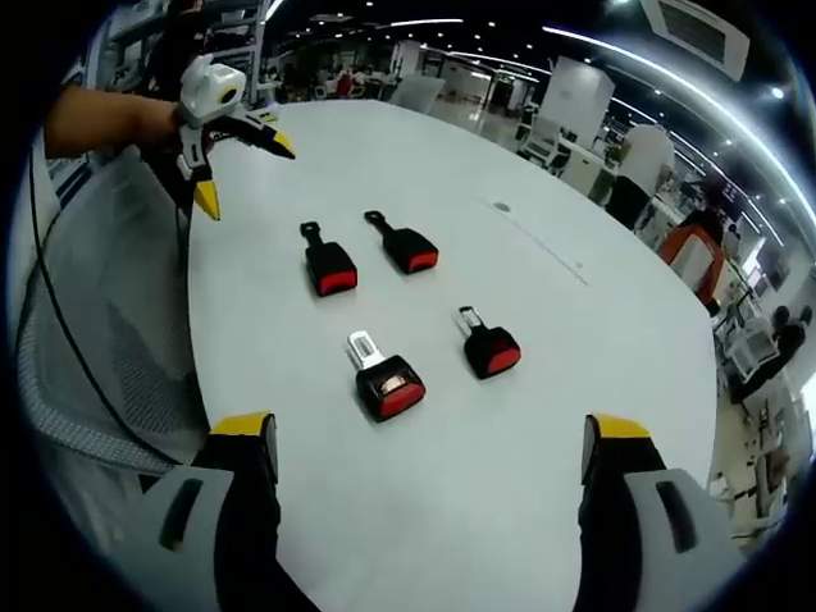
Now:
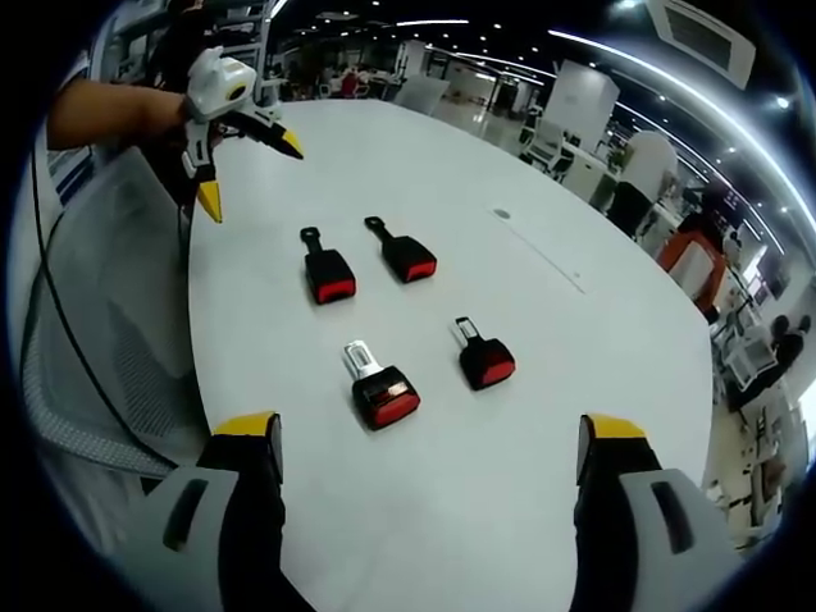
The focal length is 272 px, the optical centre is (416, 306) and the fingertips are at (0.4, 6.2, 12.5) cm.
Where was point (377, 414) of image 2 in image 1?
[382, 405]
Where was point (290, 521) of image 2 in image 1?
[289, 520]
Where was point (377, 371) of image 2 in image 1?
[381, 361]
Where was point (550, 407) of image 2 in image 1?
[555, 398]
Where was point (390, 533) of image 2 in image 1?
[392, 530]
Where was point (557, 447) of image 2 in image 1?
[565, 438]
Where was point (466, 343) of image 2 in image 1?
[470, 332]
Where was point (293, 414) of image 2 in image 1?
[295, 407]
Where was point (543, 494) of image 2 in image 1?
[549, 488]
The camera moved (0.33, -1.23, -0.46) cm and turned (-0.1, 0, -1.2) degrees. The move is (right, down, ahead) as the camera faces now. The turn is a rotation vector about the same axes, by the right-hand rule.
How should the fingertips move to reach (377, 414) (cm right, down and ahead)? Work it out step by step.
Same point in image 1: (382, 405)
Lens distortion: too large to triangulate
Depth ≈ 22.4 cm
Right of the camera ≈ -3.4 cm
Down from the camera ≈ 9.5 cm
Offset = (right, down, depth) - fingertips = (-3.4, 9.5, 22.4) - (0.4, 6.2, 12.5) = (-3.8, 3.3, 9.9) cm
If I closed now, would that point be between the fingertips? no
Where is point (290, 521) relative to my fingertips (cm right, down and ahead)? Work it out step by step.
Same point in image 1: (289, 520)
Lens distortion: too large to triangulate
Depth ≈ 15.5 cm
Right of the camera ≈ -10.5 cm
Down from the camera ≈ 18.0 cm
Offset = (right, down, depth) - fingertips = (-10.5, 18.0, 15.5) - (0.4, 6.2, 12.5) = (-10.9, 11.8, 3.0) cm
If I closed now, would that point be between the fingertips? no
